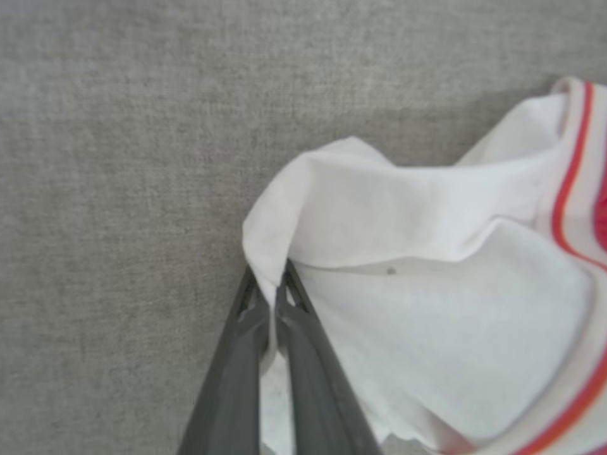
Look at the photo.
Measure the straight-line distance from the point at (323, 121) to the point at (14, 375). Use centimetres. Approx. 11.2 cm
Please estimate how far the point at (259, 194) lies from the point at (30, 275). Use centimetres. Approx. 6.5 cm
From this vantage point, how far off is the point at (323, 121) in centimetres? Approx. 8.2 cm
From this vantage point, how far off is the point at (40, 87) in centimetres? Approx. 6.8 cm
How far away does the point at (259, 194) sit from the point where this was shot in centimetres? Approx. 8.2 cm
From the camera, how far is the point at (30, 275) in centimetres? Approx. 7.5 cm
How far into the scene is the point at (238, 108), counting from the camera in centimetres? Approx. 7.7 cm
